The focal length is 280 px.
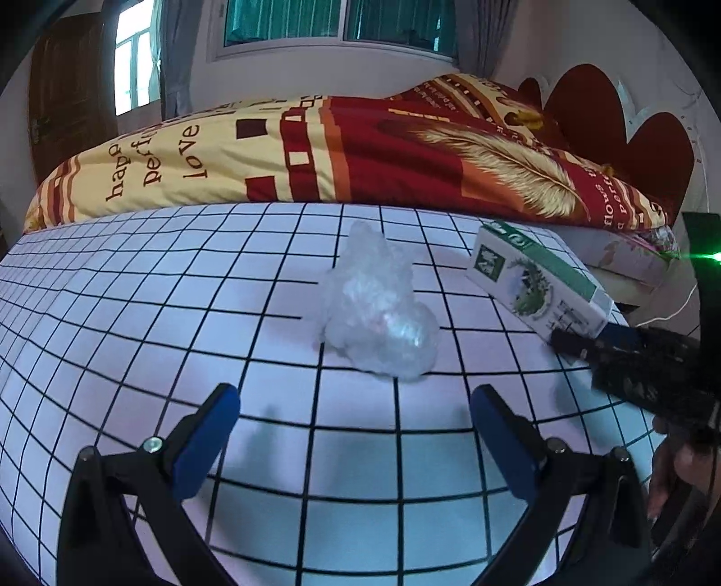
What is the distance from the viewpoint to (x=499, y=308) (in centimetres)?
20.8

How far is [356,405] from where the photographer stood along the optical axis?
0.146m

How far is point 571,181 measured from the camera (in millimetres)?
344

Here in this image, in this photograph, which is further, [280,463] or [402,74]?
[402,74]

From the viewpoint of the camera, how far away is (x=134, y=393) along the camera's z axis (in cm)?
13.0

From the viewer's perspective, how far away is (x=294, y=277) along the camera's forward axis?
22.1 cm

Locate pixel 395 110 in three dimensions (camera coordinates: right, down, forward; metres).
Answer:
(0.115, -0.525, 0.592)

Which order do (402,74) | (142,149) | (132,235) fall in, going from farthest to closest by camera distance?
(402,74) > (142,149) > (132,235)

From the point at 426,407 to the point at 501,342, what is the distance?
8.3 cm

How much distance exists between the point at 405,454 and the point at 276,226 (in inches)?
9.85

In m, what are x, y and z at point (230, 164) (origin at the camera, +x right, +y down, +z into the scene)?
(-0.169, -0.198, 0.317)

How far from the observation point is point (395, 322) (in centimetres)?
13.5

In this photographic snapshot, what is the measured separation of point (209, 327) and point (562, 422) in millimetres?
254

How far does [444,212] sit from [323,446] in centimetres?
31.4

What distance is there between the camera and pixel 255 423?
0.435 feet

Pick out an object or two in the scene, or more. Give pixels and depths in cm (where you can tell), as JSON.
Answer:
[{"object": "grid-patterned table", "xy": [180, 325], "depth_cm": 17.6}, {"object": "crumpled clear plastic wad", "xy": [379, 316]}]

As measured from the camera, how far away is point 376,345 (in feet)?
0.451

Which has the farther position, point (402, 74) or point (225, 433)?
point (402, 74)
